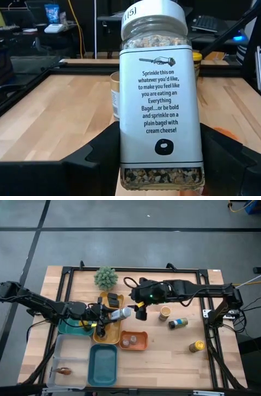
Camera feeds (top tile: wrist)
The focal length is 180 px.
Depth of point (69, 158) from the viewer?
6.3 centimetres
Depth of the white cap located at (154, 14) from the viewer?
9.9 centimetres
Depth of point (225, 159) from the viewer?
6.5 centimetres
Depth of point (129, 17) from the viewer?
10.5 centimetres
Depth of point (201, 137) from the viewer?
8.5 centimetres
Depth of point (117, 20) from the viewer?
101.3 centimetres
